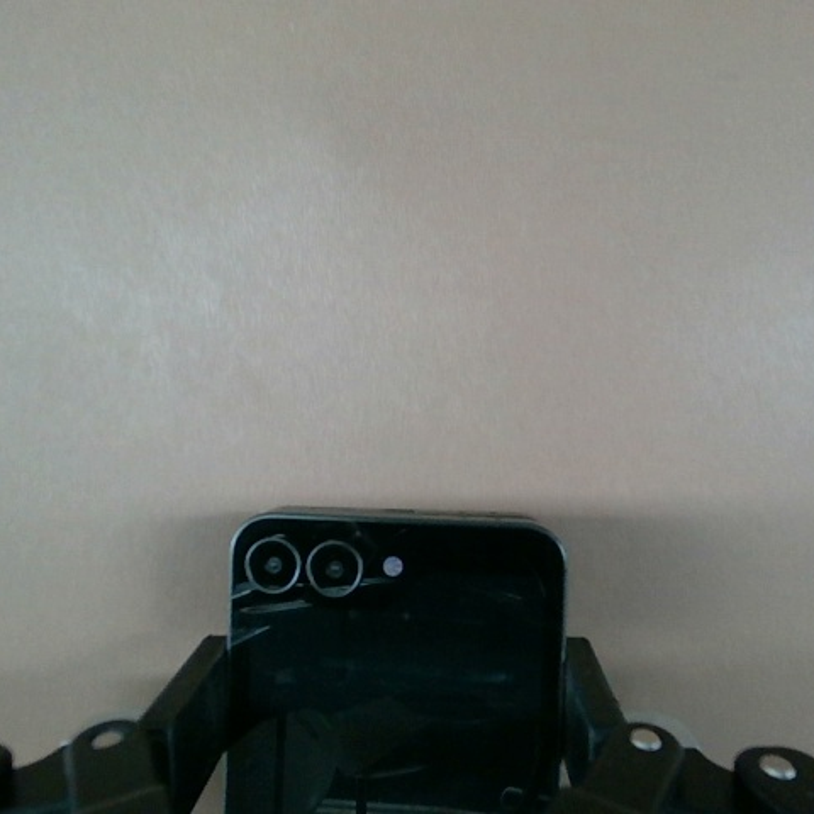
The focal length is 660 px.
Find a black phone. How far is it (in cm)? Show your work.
Location: (395, 636)
Opposite edges: (229, 660), (561, 667)
Apparent span = sqrt((561 - 229)^2 + (667 - 660)^2) = 332 px
True span: about 7.0 cm
Distance = focal length * true span / apparent span = 660 * 7.0 / 332 = 13.9 cm
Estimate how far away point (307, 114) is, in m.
0.178
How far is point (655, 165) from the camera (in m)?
0.186
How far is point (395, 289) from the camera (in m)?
0.180
